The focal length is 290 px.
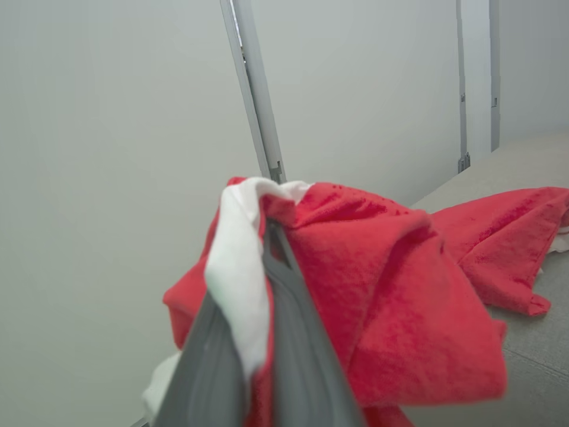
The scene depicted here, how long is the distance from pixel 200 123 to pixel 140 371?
55.9cm

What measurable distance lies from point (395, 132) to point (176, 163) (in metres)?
0.803

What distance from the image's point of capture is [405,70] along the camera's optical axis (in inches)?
40.68

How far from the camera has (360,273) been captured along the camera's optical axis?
86mm

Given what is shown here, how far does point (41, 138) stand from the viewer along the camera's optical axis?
1.440ft

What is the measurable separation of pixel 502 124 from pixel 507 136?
0.057 metres

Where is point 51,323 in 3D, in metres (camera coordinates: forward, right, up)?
(0.491, -0.422, -0.201)

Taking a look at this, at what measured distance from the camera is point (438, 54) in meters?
1.155

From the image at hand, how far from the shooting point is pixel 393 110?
3.385 feet

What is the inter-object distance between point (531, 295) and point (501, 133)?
127.2 centimetres

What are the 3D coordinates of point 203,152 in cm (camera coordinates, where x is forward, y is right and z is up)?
(62.6, -17.7, 13.4)

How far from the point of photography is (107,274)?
0.541m

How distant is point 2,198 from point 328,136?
75.4 centimetres

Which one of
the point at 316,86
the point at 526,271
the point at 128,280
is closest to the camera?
the point at 526,271

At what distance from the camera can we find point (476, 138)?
4.564 ft

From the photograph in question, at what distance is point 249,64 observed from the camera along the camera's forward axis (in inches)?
26.27

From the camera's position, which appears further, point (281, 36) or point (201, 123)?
point (281, 36)

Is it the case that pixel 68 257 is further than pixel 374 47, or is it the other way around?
pixel 374 47

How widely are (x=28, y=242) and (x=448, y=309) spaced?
60.0 centimetres

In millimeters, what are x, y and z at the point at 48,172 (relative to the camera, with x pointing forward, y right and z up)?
(453, -397, 69)

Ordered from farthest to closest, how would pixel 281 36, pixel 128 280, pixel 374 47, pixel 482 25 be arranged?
1. pixel 482 25
2. pixel 374 47
3. pixel 281 36
4. pixel 128 280

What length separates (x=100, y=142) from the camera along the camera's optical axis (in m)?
0.496

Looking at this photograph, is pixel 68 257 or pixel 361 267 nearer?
pixel 361 267
